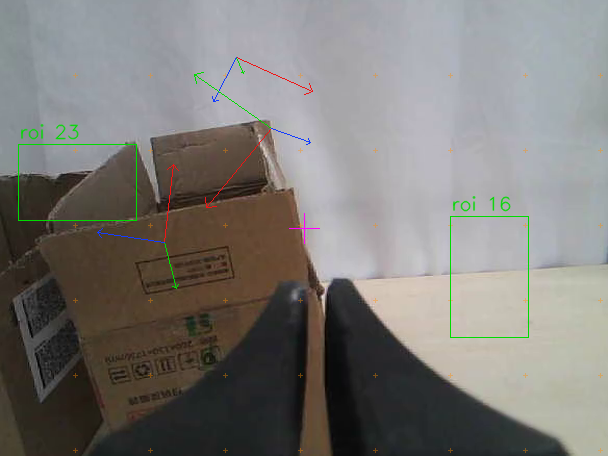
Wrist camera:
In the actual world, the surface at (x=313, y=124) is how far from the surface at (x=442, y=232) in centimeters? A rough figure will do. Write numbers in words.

Twenty-two centimetres

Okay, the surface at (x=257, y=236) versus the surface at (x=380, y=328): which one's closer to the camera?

The surface at (x=380, y=328)

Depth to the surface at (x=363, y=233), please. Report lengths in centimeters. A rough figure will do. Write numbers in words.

Sixty-nine centimetres

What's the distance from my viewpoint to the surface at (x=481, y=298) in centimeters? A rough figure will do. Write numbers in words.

Sixty-four centimetres

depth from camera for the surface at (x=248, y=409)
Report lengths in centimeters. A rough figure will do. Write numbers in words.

Six centimetres

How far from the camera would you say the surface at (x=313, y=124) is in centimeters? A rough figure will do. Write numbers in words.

Sixty-four centimetres

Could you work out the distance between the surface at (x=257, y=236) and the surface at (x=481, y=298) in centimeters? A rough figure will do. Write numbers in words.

Forty-three centimetres

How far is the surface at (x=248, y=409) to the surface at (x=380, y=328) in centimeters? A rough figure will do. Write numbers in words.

Four centimetres

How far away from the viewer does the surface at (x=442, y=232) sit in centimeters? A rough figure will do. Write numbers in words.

Sixty-nine centimetres

